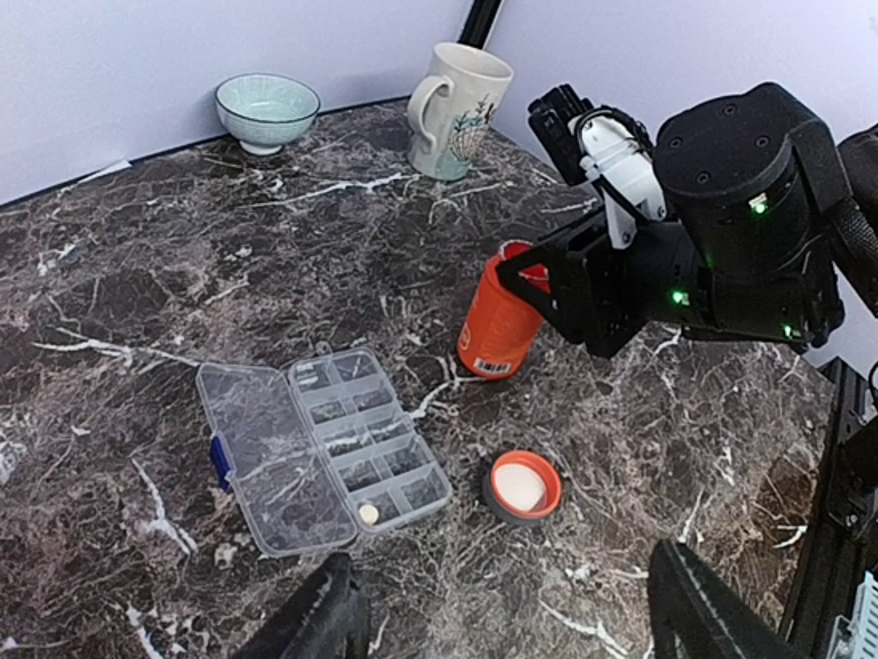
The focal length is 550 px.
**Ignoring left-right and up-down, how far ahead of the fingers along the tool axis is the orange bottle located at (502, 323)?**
11.2 in.

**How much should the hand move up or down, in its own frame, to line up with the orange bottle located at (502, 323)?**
Down by 3.8 in.

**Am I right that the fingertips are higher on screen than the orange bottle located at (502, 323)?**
No.

